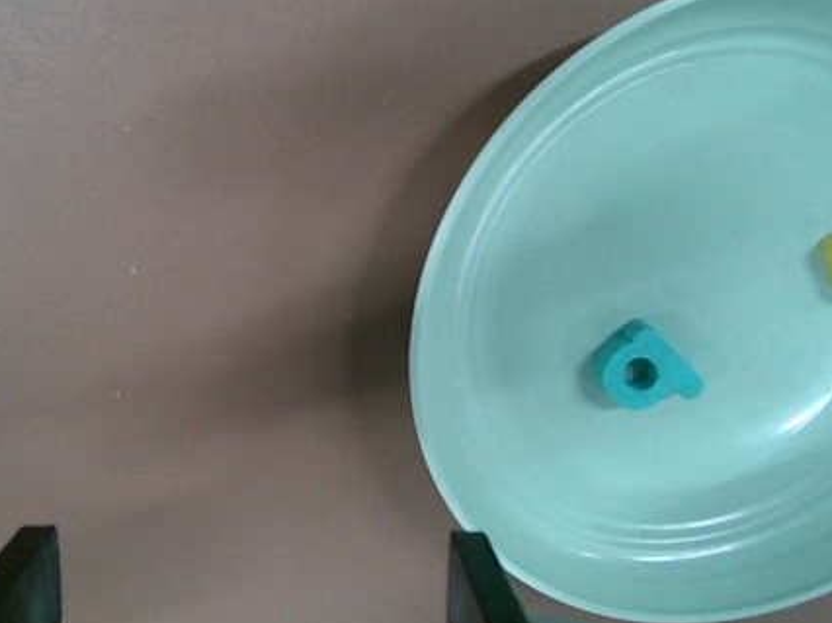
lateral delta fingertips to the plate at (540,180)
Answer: Right 0.077 m.
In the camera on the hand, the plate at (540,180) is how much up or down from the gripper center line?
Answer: Up 0.082 m.
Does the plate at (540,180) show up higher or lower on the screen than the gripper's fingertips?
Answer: Higher.
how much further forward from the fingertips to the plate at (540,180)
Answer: 0.060 m.
